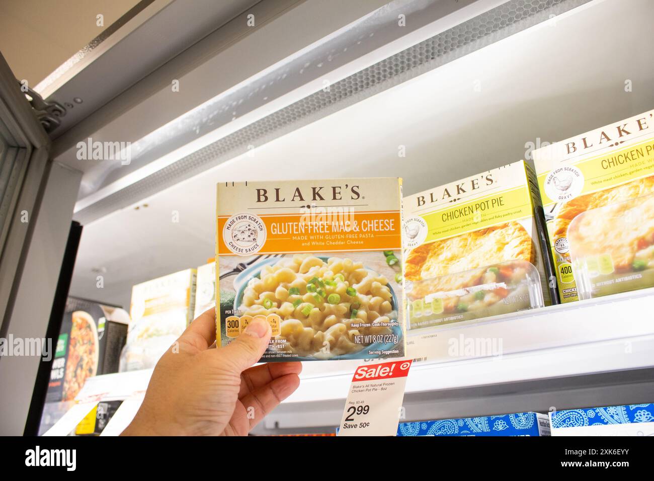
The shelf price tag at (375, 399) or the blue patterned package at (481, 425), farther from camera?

the blue patterned package

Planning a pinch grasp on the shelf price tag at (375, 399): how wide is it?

around 0.050 m

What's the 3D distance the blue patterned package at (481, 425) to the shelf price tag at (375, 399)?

around 0.223 m

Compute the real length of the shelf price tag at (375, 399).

around 0.077 m

